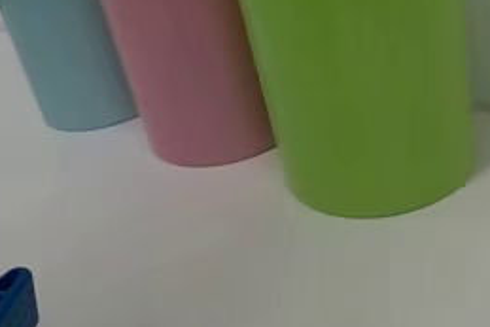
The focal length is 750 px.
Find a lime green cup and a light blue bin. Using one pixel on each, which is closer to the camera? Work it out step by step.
Lime green cup: at (356, 27), depth ≈ 46.9 cm
Light blue bin: at (48, 0), depth ≈ 68.4 cm
Compare the depths: 46.9 < 68.4
Closer: lime green cup
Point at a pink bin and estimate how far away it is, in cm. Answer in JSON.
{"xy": [180, 16], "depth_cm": 57.8}
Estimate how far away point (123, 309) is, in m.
0.489
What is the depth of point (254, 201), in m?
0.577
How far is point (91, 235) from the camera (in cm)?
57.4
